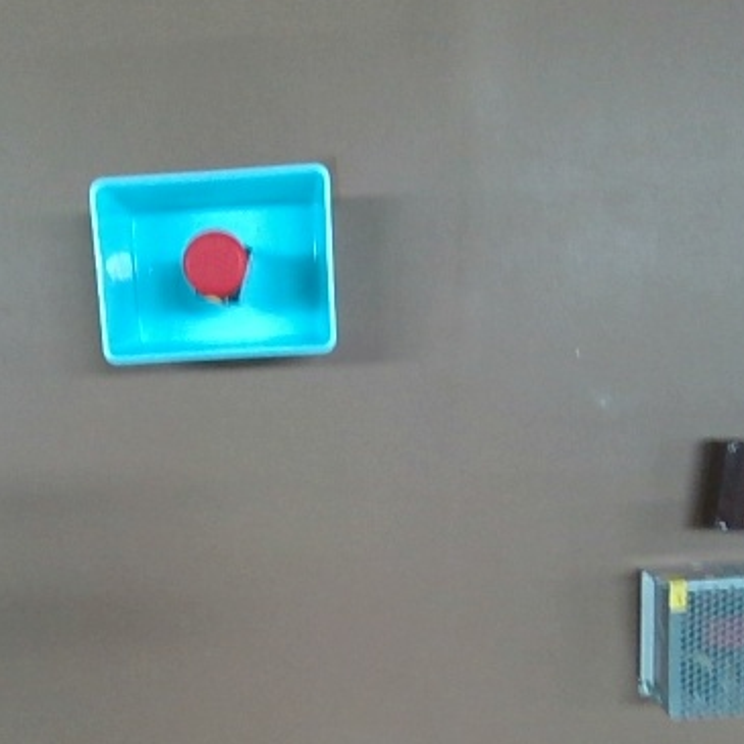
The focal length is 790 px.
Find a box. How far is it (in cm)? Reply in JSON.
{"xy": [298, 255], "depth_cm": 54.0}
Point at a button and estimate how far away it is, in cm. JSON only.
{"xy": [215, 263], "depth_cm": 46.8}
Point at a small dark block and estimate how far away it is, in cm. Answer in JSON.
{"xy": [728, 486], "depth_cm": 53.6}
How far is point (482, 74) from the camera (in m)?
0.51
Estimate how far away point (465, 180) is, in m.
0.53
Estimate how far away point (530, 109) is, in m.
0.51
